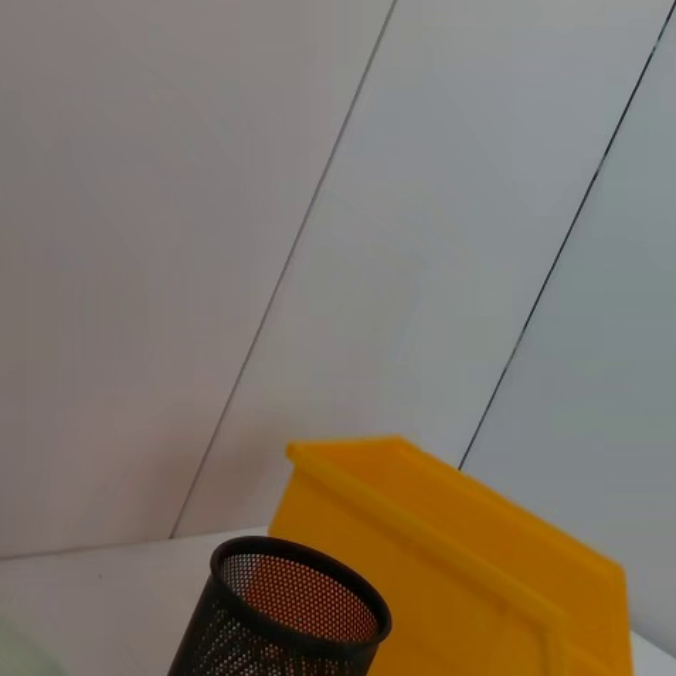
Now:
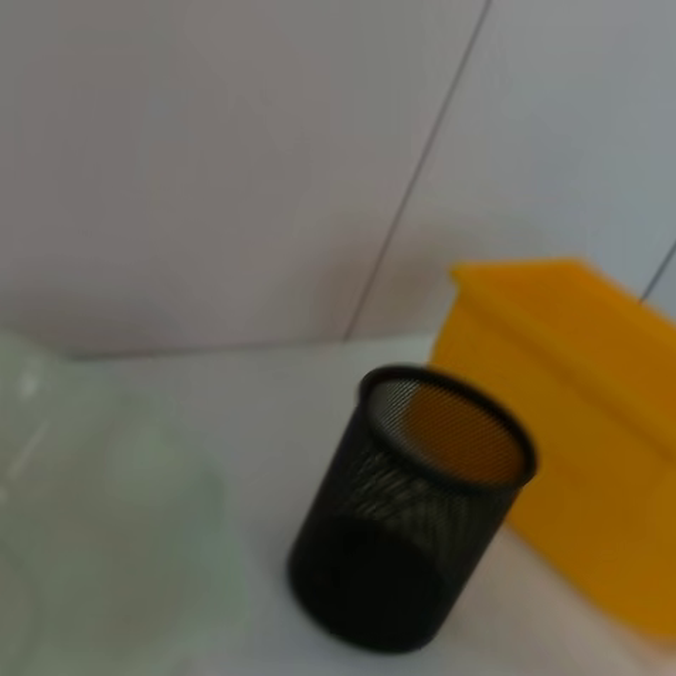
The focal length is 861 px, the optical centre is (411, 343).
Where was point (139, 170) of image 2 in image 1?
out of view
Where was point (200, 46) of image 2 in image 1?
[65, 207]
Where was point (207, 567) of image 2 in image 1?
out of view
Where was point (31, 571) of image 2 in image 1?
out of view
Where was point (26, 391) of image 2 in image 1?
out of view
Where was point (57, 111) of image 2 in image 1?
out of view
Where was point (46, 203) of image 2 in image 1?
out of view
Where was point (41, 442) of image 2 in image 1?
out of view
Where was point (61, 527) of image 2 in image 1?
out of view
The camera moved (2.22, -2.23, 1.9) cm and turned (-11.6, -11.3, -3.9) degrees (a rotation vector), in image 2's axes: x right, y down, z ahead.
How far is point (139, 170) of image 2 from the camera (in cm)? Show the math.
Same point in image 1: out of view, so can't triangulate
Depth by eye: about 42.4 cm
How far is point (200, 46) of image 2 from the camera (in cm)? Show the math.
Same point in image 1: (65, 207)
Lens distortion: small
Without the rotation = (65, 207) rotated by (11.6, 11.3, 3.9) degrees = (253, 15)
Disparity in x = 253 - 200 = 53 px
Pixels from centre = 253 - 411 = -158 px
Depth = (focal length * move right - pixels from centre * move ahead) / disparity = (861 * 2.22 - (-158) * 1.9) / 53 = (1911.42 - (-300.2)) / 53 = 2211.62 / 53 = 41.7 cm
